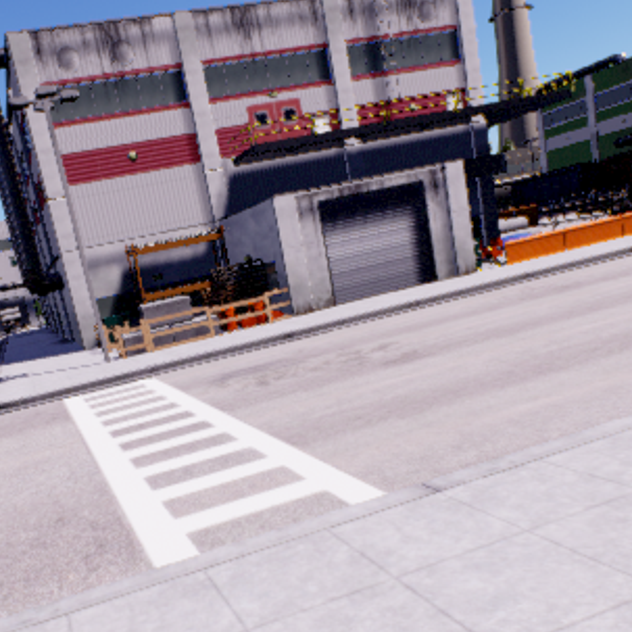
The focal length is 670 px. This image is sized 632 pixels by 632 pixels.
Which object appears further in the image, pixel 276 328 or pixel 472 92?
pixel 472 92

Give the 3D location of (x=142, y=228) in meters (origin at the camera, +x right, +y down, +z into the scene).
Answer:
(-8.84, -4.36, 33.46)

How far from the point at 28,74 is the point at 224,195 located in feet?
35.4

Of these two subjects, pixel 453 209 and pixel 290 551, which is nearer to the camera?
pixel 290 551

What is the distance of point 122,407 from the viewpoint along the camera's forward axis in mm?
16429

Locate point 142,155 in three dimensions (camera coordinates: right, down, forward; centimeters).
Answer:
(-876, -789, 3348)

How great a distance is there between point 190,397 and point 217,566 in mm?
10384

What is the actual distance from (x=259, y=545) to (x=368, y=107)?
35.2 metres

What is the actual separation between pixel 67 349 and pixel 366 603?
33366mm

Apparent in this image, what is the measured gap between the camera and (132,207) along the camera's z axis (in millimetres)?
33263

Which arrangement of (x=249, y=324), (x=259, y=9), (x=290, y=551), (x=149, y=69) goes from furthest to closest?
(x=259, y=9) → (x=149, y=69) → (x=249, y=324) → (x=290, y=551)

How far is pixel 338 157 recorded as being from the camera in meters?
38.1

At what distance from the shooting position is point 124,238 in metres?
33.1

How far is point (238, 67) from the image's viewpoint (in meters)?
35.7

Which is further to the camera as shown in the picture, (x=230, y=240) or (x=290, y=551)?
(x=230, y=240)

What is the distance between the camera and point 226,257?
3331 cm

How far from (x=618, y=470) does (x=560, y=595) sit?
2.48 m

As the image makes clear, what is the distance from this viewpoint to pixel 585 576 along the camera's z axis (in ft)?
16.6

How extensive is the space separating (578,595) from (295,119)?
34444mm

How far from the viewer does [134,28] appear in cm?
3331

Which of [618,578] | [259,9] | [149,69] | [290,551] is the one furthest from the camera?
[259,9]

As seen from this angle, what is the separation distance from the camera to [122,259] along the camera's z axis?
33.0 meters

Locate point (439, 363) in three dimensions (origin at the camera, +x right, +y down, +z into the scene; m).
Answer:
(2.52, 1.09, 14.89)
